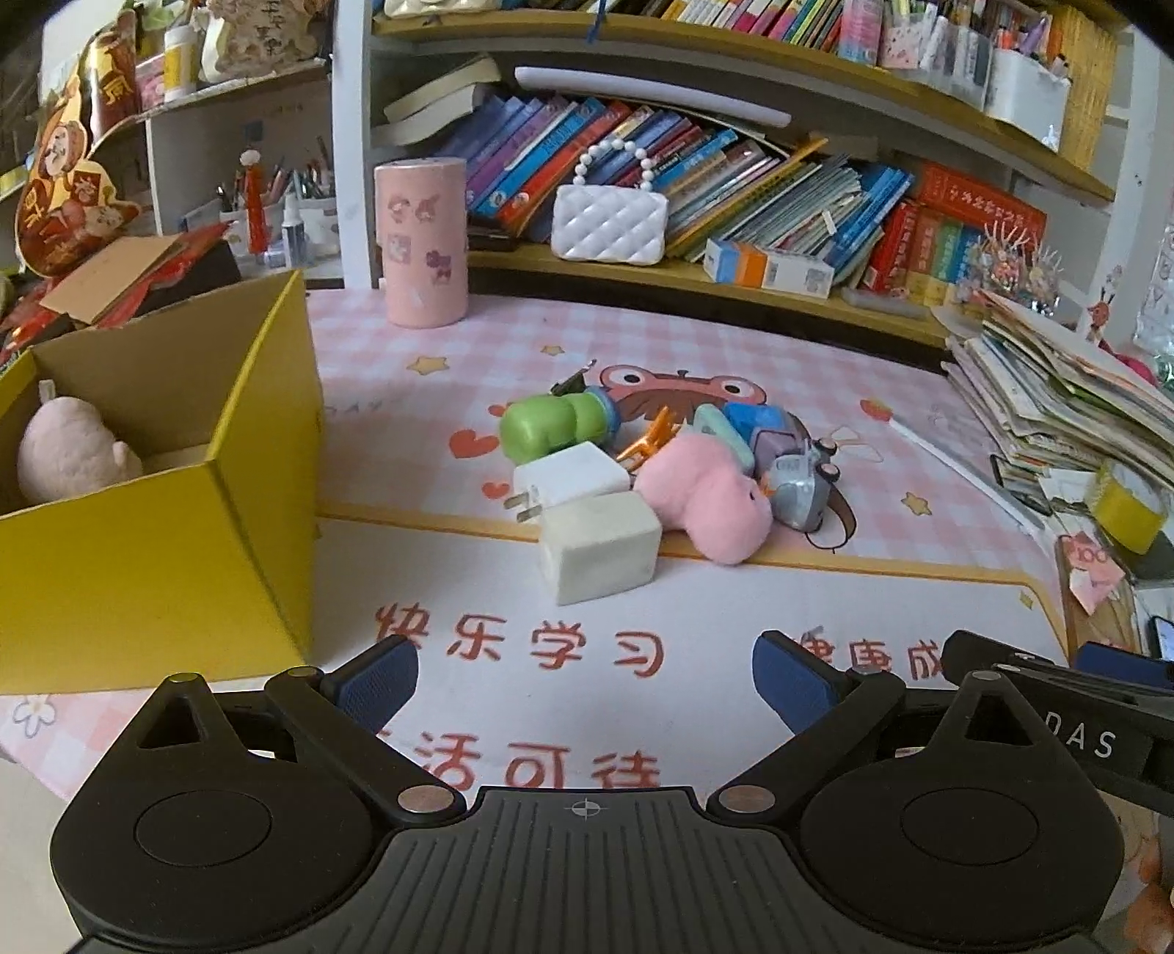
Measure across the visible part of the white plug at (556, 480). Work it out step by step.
Actual size ≈ 6.1 cm
Opposite edges: (513, 494), (617, 462)
Size in pixels = √((617 − 513)² + (494 − 462)²) = 109 px
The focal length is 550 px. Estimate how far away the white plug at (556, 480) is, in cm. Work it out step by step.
Depth = focal length × actual size ÷ size in pixels = 550 × 6.1 ÷ 109 = 30.8 cm
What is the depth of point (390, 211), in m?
0.419
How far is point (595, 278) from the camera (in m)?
0.580
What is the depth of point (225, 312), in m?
0.283
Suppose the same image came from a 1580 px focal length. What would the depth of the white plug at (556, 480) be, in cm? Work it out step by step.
Depth = focal length × actual size ÷ size in pixels = 1580 × 6.1 ÷ 109 = 88.4 cm
